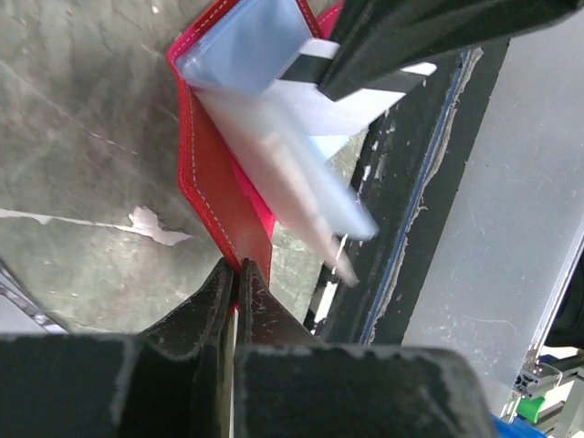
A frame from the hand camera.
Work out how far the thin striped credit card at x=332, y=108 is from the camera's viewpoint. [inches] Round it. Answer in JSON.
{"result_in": 7}

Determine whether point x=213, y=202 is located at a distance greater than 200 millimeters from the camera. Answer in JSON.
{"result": false}

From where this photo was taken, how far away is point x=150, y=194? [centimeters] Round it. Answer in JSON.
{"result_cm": 18}

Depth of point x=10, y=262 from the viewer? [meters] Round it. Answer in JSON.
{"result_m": 0.15}

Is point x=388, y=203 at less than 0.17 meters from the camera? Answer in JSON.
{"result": false}

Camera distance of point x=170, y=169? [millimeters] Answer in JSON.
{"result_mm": 178}

